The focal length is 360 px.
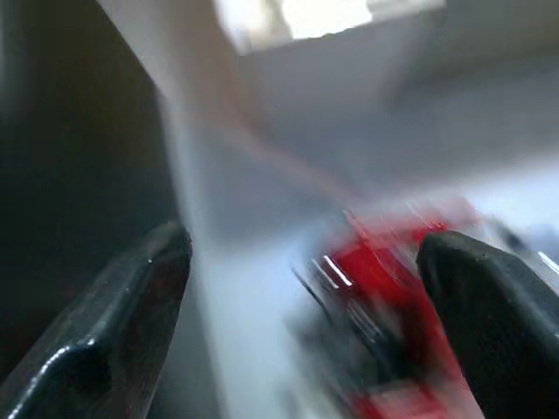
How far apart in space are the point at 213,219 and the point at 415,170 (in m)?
0.46

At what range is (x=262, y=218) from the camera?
780 millimetres

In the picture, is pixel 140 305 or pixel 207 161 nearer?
pixel 140 305

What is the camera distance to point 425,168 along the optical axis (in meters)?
0.80

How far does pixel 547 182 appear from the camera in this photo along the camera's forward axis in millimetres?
775

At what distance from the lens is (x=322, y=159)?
816mm

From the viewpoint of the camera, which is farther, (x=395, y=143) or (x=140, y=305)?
(x=395, y=143)

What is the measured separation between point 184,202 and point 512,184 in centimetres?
72.3

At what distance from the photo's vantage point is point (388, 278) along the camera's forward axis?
48.8 centimetres

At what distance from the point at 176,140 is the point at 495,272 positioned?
0.82 m

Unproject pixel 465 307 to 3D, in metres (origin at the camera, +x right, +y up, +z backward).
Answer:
(0.041, -0.022, -0.079)

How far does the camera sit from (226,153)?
816mm

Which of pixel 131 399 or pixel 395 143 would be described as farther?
pixel 395 143

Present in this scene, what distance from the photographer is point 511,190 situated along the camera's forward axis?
2.538ft

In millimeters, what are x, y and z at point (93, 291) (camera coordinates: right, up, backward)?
(-35, -15, -66)

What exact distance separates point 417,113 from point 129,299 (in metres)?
0.87

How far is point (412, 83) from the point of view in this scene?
0.84 meters

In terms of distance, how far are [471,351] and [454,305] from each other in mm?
11

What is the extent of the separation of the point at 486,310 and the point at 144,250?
2.86 inches

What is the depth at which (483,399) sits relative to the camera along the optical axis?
72mm

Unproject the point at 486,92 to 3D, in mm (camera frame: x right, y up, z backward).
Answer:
(477, 276, -830)
